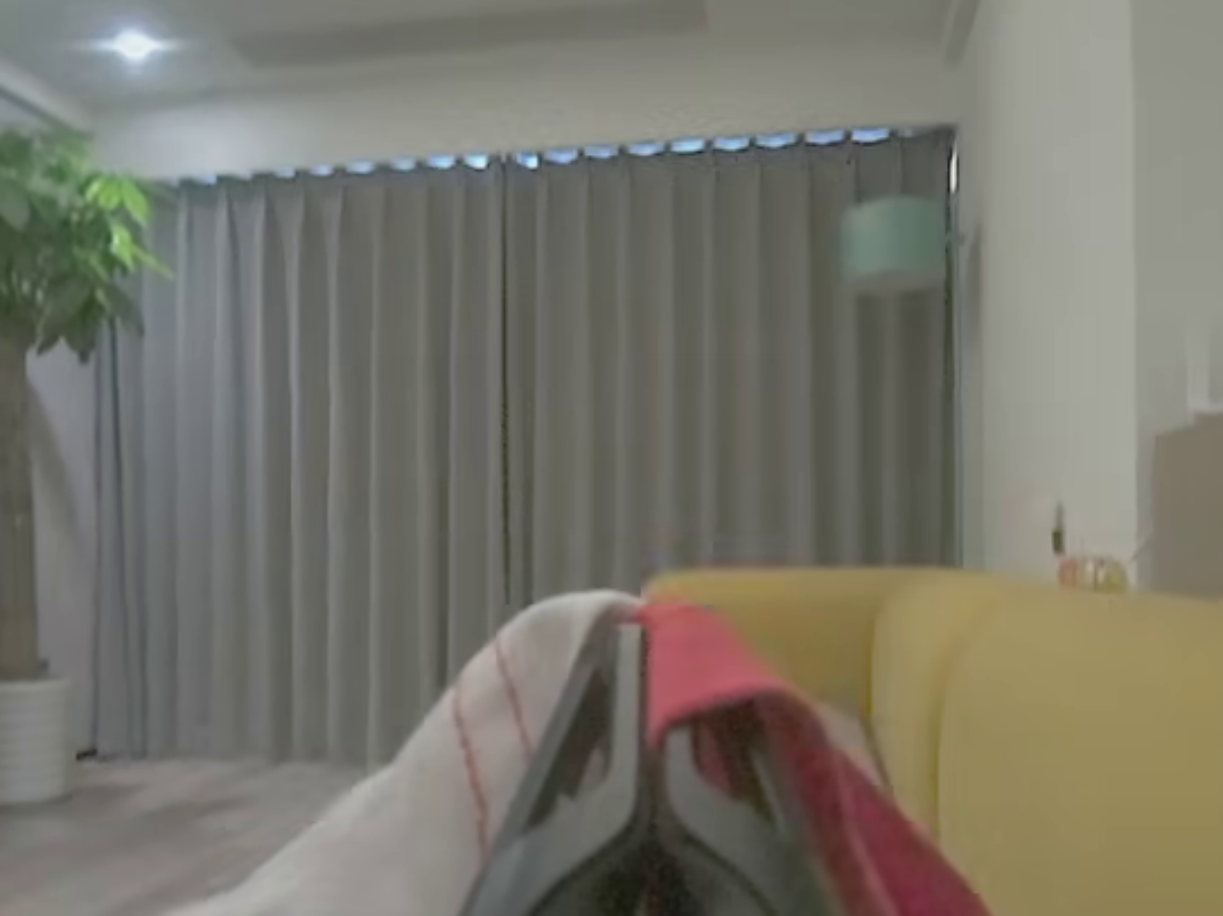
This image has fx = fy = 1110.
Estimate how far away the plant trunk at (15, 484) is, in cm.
336.9
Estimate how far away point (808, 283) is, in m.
3.730
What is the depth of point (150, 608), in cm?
404.0
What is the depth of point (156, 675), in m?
4.033
